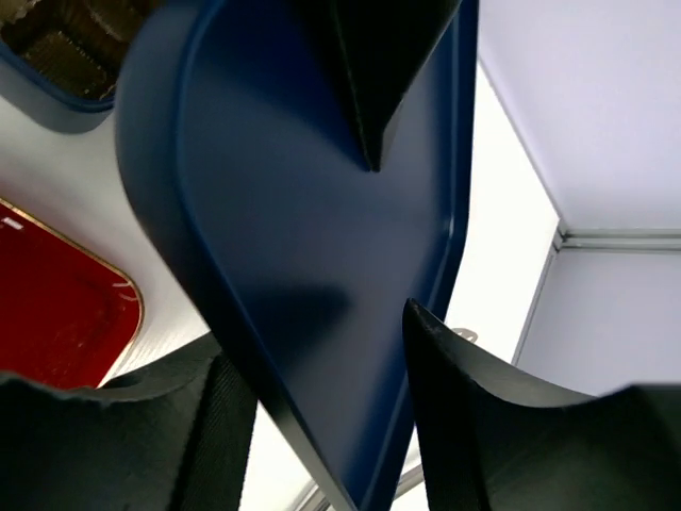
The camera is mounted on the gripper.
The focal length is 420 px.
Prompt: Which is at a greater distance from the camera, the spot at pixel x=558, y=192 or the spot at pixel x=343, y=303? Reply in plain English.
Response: The spot at pixel x=558, y=192, I'd say.

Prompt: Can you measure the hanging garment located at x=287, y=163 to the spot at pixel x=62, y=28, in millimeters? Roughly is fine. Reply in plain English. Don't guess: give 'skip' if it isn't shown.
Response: skip

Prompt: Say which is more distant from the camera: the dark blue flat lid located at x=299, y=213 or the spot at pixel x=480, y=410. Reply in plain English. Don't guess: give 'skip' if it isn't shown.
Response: the dark blue flat lid located at x=299, y=213

